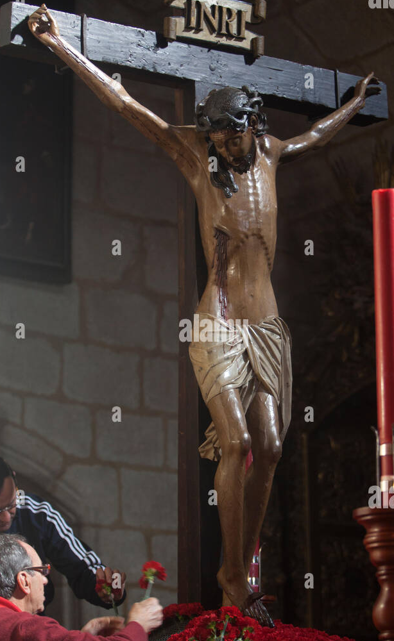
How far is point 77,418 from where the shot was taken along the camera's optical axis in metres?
6.79

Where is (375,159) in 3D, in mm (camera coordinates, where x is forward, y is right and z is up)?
(6939, 1180, 1064)

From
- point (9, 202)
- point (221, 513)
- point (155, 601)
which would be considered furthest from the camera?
point (9, 202)

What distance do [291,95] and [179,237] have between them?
0.75 metres

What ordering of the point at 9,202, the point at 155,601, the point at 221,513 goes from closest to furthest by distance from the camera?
the point at 155,601 → the point at 221,513 → the point at 9,202

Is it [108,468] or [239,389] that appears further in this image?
[108,468]

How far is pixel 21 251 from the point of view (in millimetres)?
6741

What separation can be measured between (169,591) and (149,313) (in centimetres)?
190

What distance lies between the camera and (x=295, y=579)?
6947mm

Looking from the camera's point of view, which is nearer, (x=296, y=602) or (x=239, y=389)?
(x=239, y=389)

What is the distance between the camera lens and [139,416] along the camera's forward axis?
707cm

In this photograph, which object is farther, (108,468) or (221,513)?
(108,468)

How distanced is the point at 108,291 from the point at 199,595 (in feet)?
12.4

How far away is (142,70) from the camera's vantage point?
3883 mm

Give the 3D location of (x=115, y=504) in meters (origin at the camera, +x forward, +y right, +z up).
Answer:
(6.81, -0.54, -1.21)

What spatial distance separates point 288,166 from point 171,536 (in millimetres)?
2808

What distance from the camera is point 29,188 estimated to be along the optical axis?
6.85m

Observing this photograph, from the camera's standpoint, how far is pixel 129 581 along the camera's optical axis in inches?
265

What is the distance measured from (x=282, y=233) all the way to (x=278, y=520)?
7.05 feet

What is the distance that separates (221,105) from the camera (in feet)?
11.9

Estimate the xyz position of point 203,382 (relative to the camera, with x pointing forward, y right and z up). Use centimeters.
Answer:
(350, 2, -21)

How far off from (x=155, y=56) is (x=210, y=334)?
3.61 ft

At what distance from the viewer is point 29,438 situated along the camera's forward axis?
6.57 m
